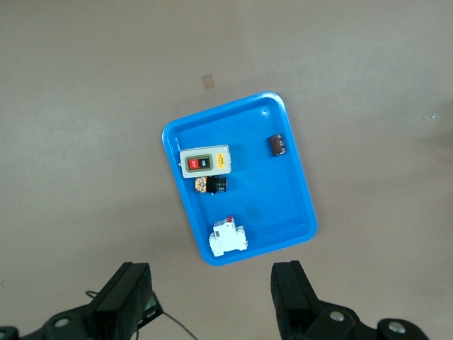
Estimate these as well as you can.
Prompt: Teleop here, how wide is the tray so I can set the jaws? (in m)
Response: About 0.263 m.

